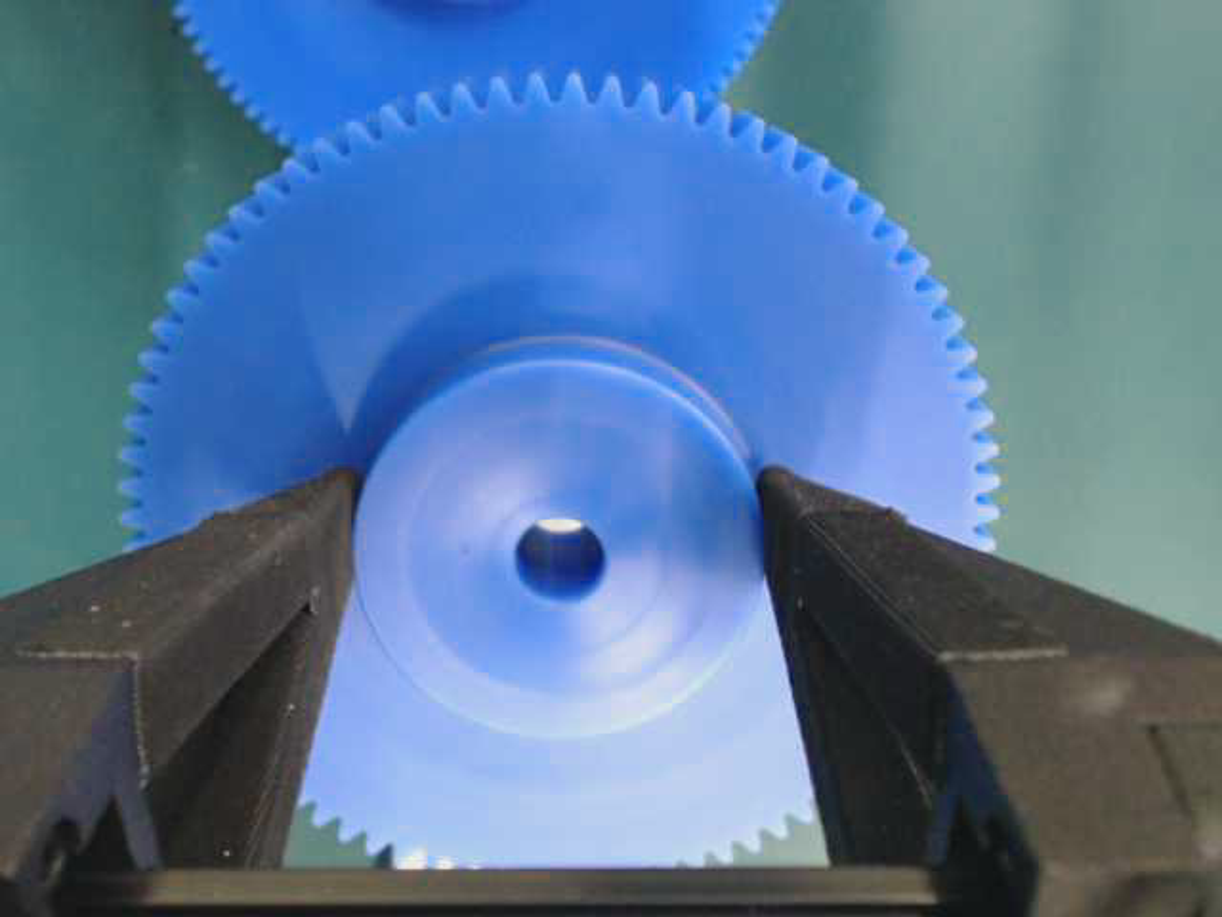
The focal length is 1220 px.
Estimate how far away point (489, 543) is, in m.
0.16
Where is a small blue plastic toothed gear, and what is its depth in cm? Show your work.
Pixel: (308, 65)
Edges: (216, 72), (734, 72)
Size in pixels = 734 - 216 = 518 px
Physical size: about 11.8 cm
Depth = focal length * physical size / size in pixels = 1220 * 11.8 / 518 = 27.8 cm
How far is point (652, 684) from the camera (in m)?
0.17
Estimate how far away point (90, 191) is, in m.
0.34
